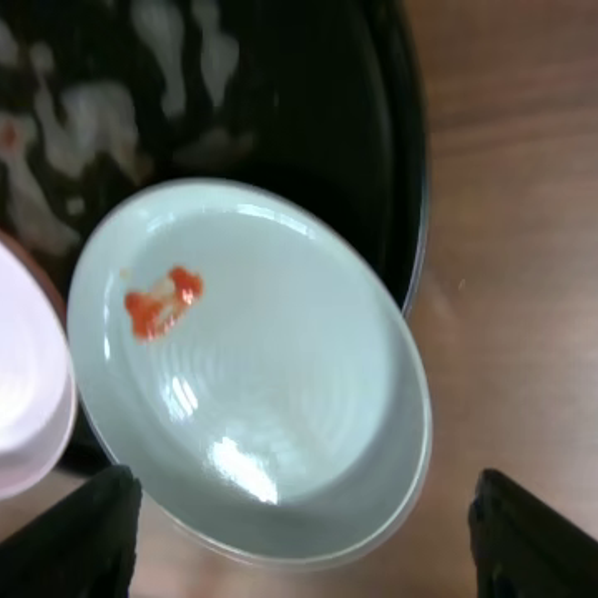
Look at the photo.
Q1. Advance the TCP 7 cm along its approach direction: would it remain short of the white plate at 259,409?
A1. Yes

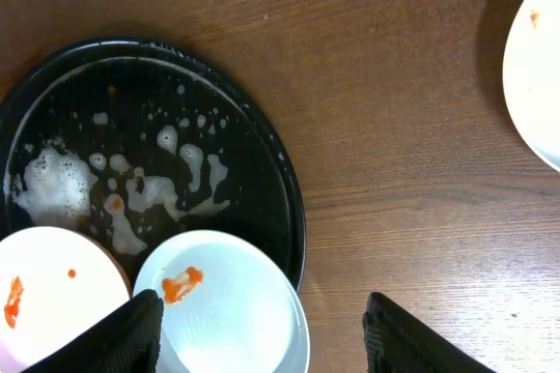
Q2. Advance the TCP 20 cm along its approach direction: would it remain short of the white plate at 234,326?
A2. No

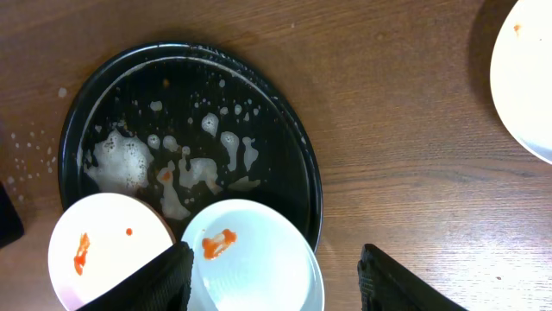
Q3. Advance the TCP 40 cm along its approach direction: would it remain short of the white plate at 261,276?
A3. No

